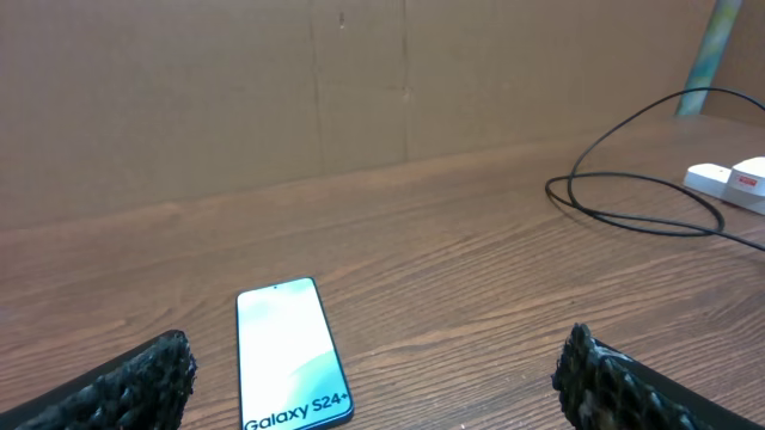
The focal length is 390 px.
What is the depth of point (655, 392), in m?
0.07
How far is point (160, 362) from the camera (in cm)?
8.2
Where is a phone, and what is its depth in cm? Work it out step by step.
Location: (293, 384)
Edges: (238, 356), (336, 352)
Span in pixels = √((336 - 238)² + (356 - 352)²) = 98 px
Physical span ≈ 7.6 cm
Distance from the camera = focal length · physical span / span in pixels = 390 · 7.6 / 98 = 30.2 cm
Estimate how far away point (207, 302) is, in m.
0.37
